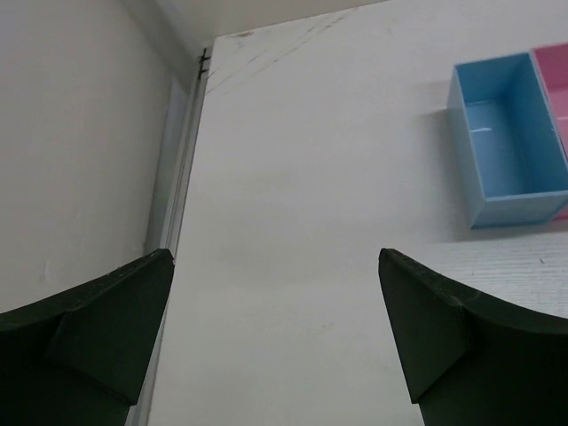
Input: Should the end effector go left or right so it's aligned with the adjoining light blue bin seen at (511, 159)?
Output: From what I can see, right.
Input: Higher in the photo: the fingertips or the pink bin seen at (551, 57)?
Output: In the photo, the pink bin seen at (551, 57) appears higher than the fingertips.
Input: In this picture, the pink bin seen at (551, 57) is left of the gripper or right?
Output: Hmm, right.
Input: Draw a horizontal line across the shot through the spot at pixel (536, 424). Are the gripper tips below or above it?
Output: The gripper tips appear above the spot at pixel (536, 424) in the shot.
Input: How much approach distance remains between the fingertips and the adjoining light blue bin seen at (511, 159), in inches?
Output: Looks like 8.3 inches.
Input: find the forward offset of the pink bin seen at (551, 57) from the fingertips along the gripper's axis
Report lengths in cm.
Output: 27.2 centimetres more.
